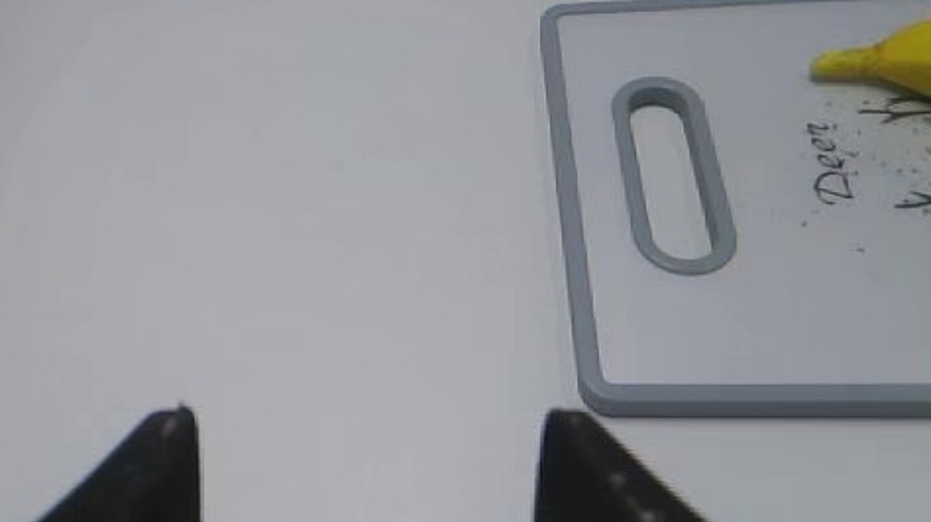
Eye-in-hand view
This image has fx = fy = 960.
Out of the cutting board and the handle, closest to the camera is the cutting board.
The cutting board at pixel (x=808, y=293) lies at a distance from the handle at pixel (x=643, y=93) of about 5 in.
